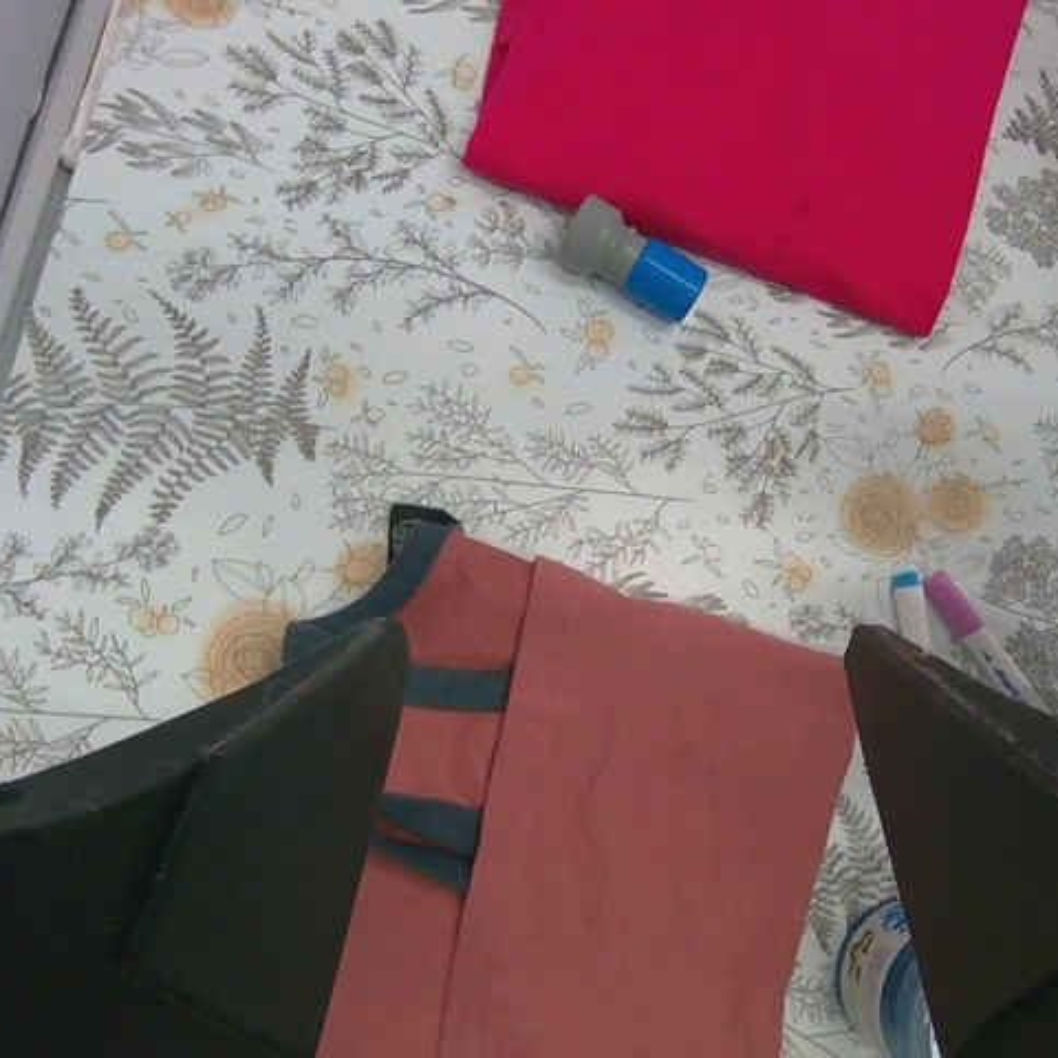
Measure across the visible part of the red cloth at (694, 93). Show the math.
True size ≈ 24.7 cm
Edges: (494, 40), (980, 169)
Size in the image = sqrt((980 - 494)^2 + (169 - 40)^2) = 503 px
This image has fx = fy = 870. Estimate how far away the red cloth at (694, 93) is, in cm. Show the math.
Distance from the camera = focal length * true size / size in the image = 870 * 24.7 / 503 = 42.7 cm
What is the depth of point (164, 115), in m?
0.375
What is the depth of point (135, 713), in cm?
33.1
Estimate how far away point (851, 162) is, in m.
0.420
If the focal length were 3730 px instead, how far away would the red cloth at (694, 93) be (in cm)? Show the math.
Distance from the camera = focal length * true size / size in the image = 3730 * 24.7 / 503 = 183.2 cm
